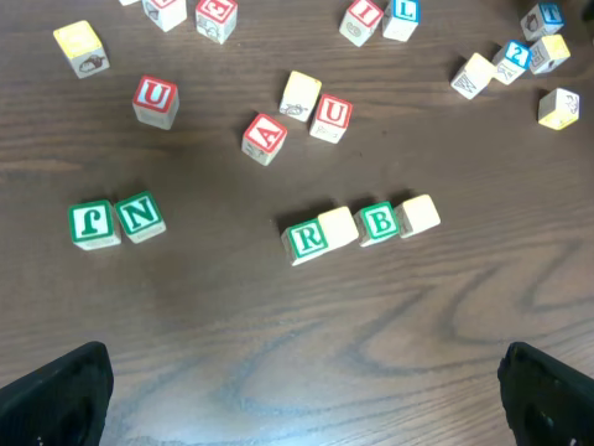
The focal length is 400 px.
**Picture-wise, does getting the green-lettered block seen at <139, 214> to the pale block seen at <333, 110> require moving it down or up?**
Up.

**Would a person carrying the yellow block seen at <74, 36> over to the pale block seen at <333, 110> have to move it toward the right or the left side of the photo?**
Right.

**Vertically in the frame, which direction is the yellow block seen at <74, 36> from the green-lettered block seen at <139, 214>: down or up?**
Up.

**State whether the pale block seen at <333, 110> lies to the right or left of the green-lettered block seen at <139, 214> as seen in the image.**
Right.

